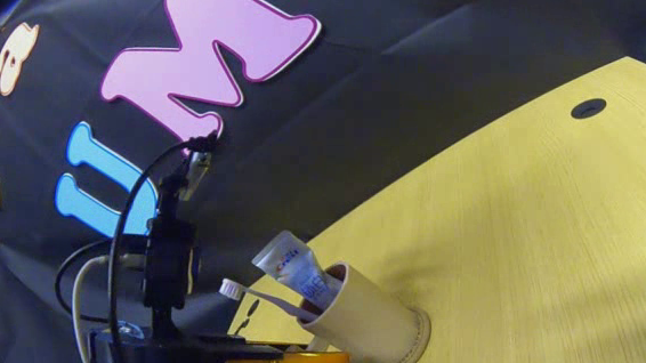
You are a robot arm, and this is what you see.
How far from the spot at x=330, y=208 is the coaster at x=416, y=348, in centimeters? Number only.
46.6
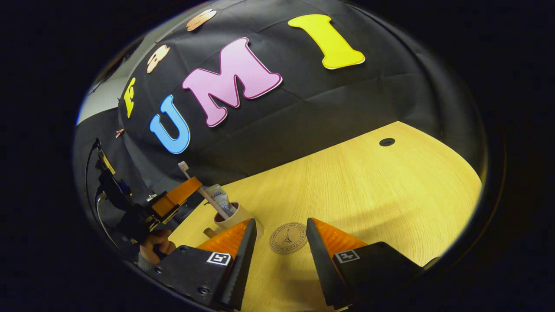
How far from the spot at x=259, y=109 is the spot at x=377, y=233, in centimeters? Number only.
51.0
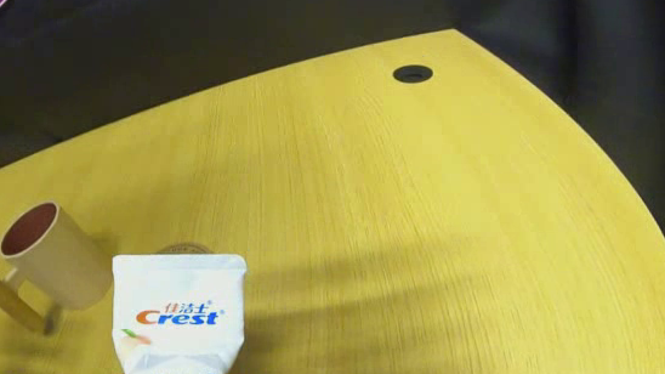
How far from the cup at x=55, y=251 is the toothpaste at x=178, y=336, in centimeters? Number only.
23.3
